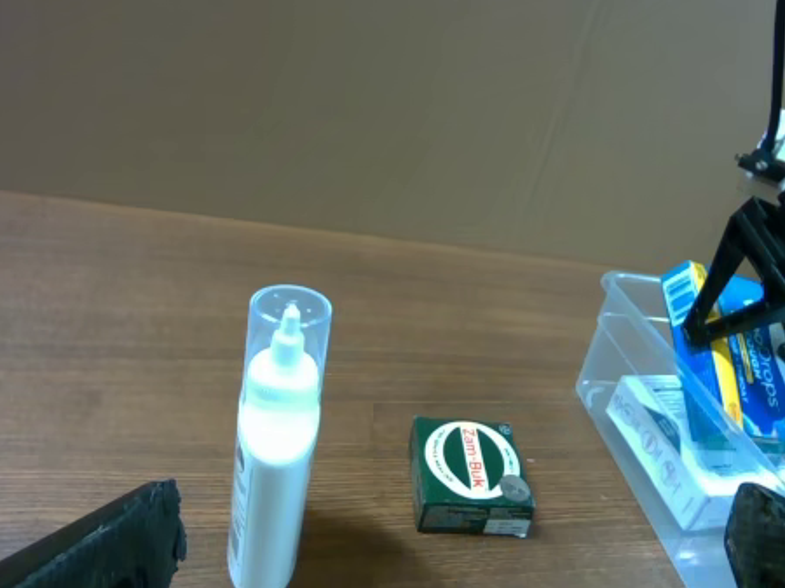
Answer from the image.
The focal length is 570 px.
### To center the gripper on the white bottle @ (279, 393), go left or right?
left

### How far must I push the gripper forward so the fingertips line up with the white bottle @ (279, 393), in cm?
9.8 cm

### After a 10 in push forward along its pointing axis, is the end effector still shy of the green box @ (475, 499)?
nope

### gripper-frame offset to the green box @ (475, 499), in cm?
0.9 cm right, 15.0 cm down, 15.4 cm forward

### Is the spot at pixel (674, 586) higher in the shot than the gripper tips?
nope

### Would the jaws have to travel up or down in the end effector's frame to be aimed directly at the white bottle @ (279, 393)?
down

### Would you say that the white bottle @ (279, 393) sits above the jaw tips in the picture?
yep

